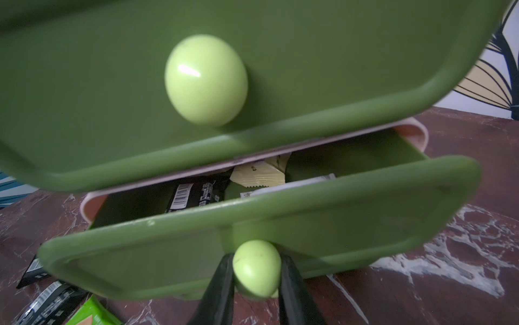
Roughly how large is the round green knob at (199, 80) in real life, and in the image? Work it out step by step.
Physical span: about 2.4 cm
Edges: (165, 80), (247, 80)
Span in pixels = 247 - 165 = 82 px
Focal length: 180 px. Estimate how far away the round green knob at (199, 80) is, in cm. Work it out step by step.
Distance from the camera = focal length * physical span / span in pixels = 180 * 2.4 / 82 = 5.3 cm
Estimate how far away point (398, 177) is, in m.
0.070
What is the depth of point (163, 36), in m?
0.057
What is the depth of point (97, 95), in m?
0.065
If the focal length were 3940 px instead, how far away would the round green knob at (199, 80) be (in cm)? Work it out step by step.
Distance from the camera = focal length * physical span / span in pixels = 3940 * 2.4 / 82 = 115.3 cm
